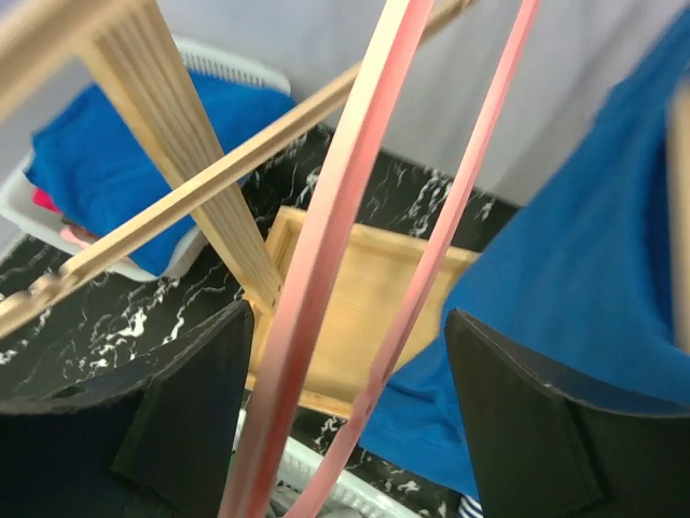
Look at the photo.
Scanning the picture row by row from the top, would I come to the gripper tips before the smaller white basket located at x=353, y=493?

Yes.

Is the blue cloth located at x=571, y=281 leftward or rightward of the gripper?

Right.

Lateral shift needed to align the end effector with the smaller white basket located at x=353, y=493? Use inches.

0.2 inches to the right.

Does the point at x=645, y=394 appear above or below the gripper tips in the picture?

Below.

